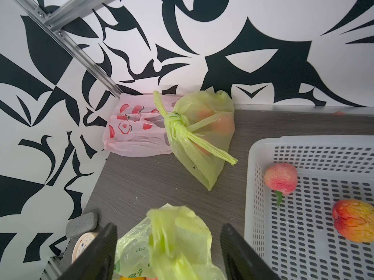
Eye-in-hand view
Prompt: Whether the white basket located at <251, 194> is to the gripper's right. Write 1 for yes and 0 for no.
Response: 1

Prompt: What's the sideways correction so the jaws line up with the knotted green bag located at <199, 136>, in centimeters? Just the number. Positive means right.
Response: +6.2

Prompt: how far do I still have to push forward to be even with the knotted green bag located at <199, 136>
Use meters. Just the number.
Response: 0.293

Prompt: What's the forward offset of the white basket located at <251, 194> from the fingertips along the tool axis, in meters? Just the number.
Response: 0.176

